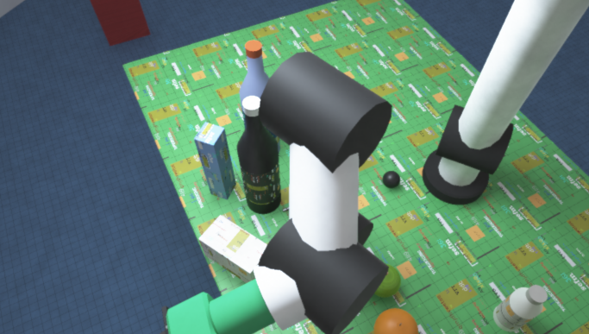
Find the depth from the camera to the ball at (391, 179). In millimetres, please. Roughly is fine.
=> 959
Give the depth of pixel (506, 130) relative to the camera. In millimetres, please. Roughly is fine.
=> 828
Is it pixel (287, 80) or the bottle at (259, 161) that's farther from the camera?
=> bottle at (259, 161)
